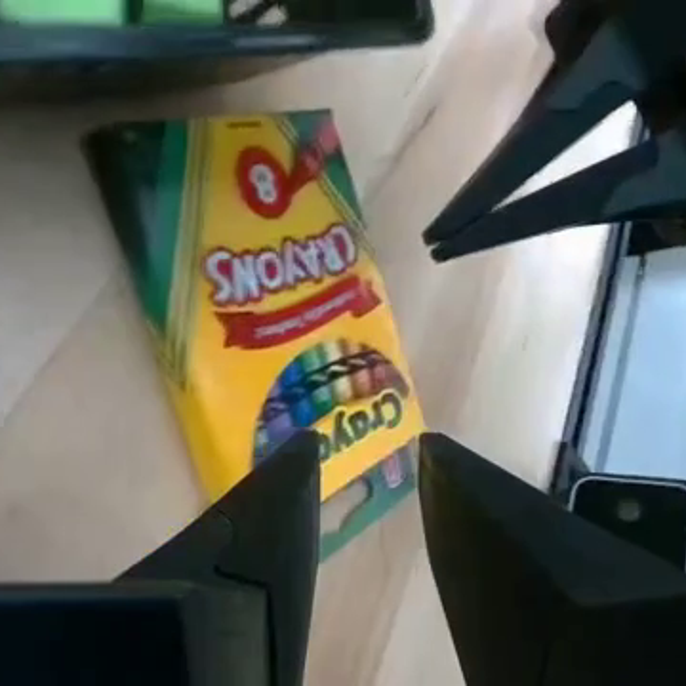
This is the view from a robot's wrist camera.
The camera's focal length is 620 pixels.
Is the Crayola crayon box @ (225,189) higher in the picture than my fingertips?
yes
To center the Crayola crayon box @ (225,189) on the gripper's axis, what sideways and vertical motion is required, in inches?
1.2 left, 1.6 up
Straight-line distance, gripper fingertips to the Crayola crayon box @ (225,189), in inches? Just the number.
2.8
